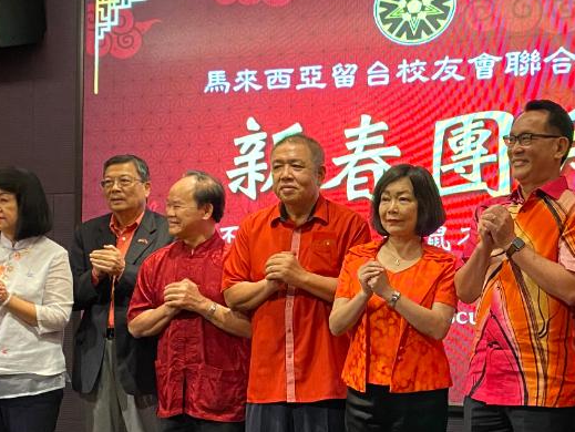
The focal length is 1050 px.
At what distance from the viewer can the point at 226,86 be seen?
5.03m

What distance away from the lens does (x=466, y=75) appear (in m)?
4.39

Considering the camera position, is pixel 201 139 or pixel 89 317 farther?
pixel 201 139

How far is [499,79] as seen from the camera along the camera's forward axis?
430cm

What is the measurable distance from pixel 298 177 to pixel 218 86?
1.77m

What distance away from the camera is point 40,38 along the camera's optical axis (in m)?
5.63

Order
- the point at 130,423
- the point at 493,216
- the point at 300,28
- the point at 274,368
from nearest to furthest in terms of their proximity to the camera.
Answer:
the point at 493,216 → the point at 274,368 → the point at 130,423 → the point at 300,28

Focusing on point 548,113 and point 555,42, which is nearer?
point 548,113

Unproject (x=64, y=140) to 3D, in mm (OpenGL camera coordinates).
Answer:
(-1095, 372, -5526)

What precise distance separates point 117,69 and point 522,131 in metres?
2.88

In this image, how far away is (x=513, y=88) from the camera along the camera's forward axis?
426cm

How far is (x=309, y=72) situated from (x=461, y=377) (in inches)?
60.5

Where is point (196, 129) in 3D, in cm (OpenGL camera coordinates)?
(-42, 41, -511)

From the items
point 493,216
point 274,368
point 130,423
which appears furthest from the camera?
point 130,423

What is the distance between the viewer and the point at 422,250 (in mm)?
3218

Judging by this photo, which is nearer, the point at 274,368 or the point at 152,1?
the point at 274,368

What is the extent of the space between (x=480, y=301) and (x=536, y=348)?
0.75ft

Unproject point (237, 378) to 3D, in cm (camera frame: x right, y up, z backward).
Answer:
(-17, -55, -359)

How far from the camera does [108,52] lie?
540 centimetres

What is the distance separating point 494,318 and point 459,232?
1.43 meters

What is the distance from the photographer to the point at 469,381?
9.74ft

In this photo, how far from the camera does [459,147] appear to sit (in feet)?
14.4

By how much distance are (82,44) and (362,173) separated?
1.70 m
